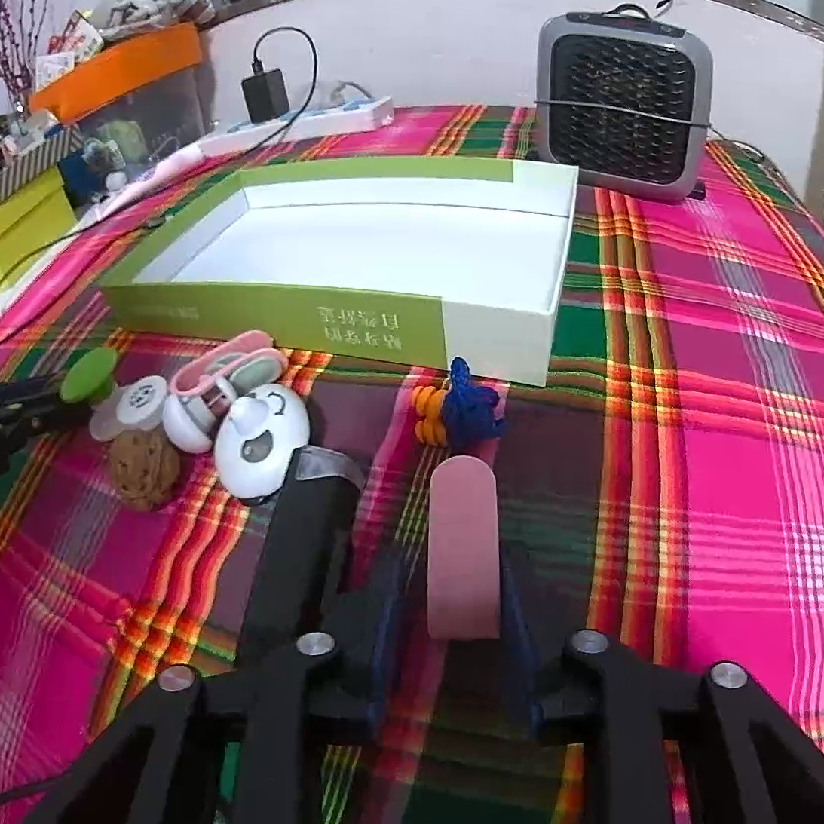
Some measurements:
Tell me the distance between the camera and the pink block. Roughly is fine.
about 11 cm
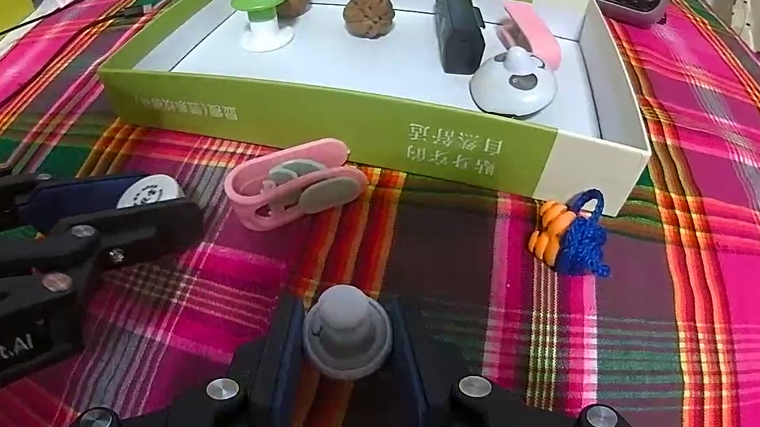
Tell me the distance between the camera and the pink clip @ (x=263, y=207). Roughly is fine.
about 14 cm
